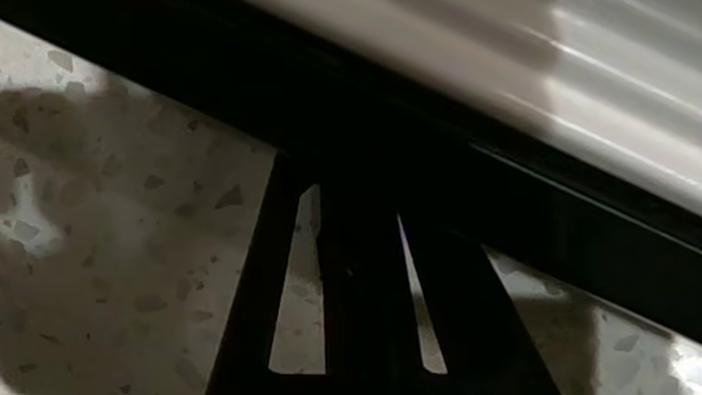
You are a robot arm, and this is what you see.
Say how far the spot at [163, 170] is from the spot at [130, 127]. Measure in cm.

0.9 cm

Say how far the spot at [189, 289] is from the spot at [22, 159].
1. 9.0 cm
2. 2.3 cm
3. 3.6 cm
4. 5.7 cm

3

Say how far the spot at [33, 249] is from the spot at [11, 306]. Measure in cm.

1.2 cm

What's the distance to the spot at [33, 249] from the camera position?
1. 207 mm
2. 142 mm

2

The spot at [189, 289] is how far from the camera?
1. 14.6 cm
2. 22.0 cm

1

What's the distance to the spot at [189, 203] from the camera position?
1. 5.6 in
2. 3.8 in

1

